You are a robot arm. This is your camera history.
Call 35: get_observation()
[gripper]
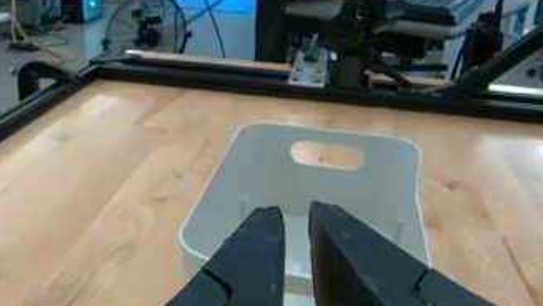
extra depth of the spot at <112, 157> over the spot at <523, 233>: 0.08 m
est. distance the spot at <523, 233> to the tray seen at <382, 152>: 0.15 m
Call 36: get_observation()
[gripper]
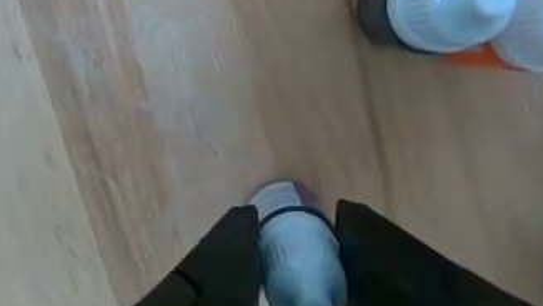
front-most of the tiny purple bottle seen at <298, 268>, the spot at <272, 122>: the tiny purple bottle seen at <298, 268>
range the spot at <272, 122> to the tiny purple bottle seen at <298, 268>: 0.04 m
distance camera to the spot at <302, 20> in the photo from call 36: 0.12 m
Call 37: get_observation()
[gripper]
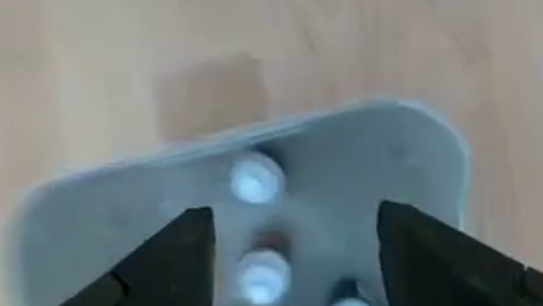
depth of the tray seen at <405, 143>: 0.21 m
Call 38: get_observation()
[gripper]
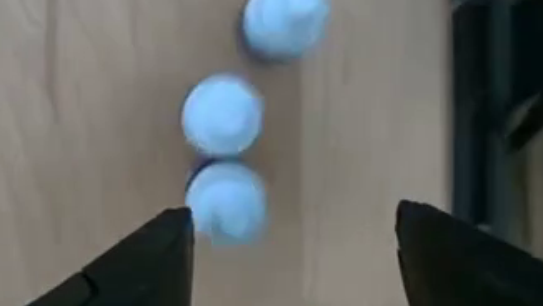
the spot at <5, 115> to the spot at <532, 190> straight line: 0.16 m
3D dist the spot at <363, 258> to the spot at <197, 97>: 0.08 m
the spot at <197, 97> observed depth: 0.12 m
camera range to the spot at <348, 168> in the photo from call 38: 0.16 m
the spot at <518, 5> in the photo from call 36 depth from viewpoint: 0.09 m
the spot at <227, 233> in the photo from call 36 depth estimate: 0.09 m
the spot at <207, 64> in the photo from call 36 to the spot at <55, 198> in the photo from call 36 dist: 0.05 m
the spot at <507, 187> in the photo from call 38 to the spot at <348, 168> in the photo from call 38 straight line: 0.05 m
